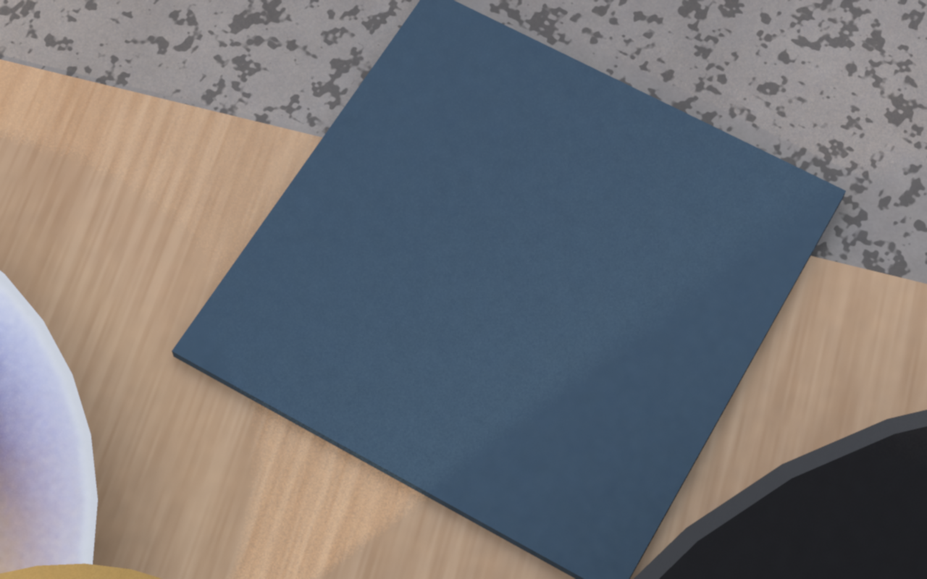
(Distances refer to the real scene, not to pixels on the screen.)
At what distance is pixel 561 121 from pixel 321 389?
0.080m

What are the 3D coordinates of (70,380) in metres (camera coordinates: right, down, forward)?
(-0.075, 0.017, 0.361)

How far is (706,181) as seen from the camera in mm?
401

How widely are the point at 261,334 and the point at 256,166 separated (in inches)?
1.62

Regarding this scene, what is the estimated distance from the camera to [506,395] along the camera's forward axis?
38.0 centimetres

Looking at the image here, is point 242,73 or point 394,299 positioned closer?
point 394,299

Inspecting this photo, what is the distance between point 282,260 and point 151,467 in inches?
2.00

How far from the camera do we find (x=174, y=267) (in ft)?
1.296

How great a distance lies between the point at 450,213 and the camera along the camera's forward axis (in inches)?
15.65

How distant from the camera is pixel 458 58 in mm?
414

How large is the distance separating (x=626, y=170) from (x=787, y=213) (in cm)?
3.5

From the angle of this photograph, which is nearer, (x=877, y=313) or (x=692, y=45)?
(x=877, y=313)

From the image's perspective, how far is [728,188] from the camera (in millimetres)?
400

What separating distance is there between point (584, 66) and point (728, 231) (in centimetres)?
5.0

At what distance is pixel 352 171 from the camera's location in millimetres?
402

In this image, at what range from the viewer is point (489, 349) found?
38.4cm

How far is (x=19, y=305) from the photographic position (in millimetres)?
367

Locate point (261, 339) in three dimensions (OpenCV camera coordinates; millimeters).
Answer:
(-41, 10, 385)

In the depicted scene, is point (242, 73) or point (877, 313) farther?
point (242, 73)

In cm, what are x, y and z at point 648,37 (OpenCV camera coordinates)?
(4.1, -5.6, 42.2)
